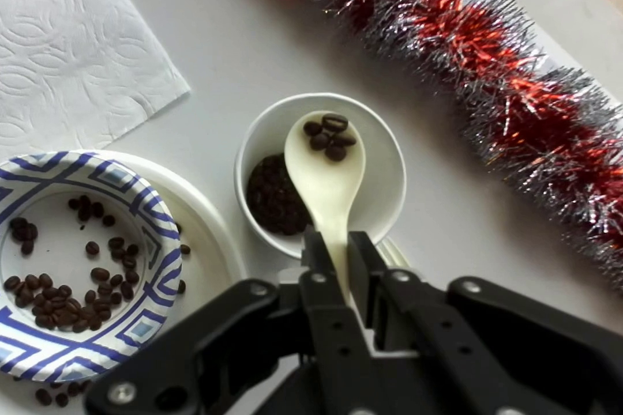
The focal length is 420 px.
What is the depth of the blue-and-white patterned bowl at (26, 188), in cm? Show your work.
True size ≈ 14.5 cm
Edge pixels: (45, 154), (71, 380)
Size in the image = √((71 − 45)² + (380 − 154)²) = 227 px
Distance = focal length × true size ÷ size in the image = 420 × 14.5 ÷ 227 = 26.8 cm
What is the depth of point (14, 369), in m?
0.265
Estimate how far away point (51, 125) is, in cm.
30.9
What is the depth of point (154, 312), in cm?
28.5
